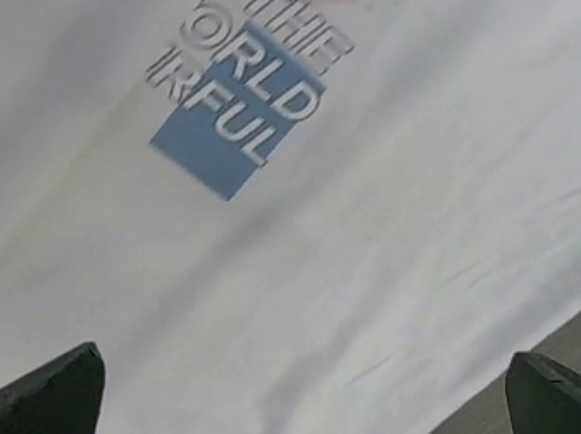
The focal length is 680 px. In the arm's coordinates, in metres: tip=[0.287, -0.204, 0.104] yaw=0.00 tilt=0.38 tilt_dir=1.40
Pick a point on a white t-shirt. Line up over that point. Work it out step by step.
White t-shirt: at (314, 192)
Where the gripper would land: (293, 198)
Offset right in the image ≈ 0.007 m
Offset up in the image ≈ 0.003 m
Image right, in the arm's axes = (cos(yaw), sin(yaw)) = (cos(0.00), sin(0.00)) = (1.000, 0.000)
Image up, in the arm's axes = (-sin(yaw), cos(yaw)) = (0.000, 1.000)
Move = offset right × image right + offset up × image up = 0.007 × (1.000, 0.000) + 0.003 × (0.000, 1.000) = (0.007, 0.003) m
Target = tip + move = (0.287, -0.204) + (0.007, 0.003) = (0.294, -0.201) m
Length of the move = √(0.007² + 0.003²) = 0.008 m
Lined up before moving (within 0.02 m)? 0.008 < 0.02, so yes
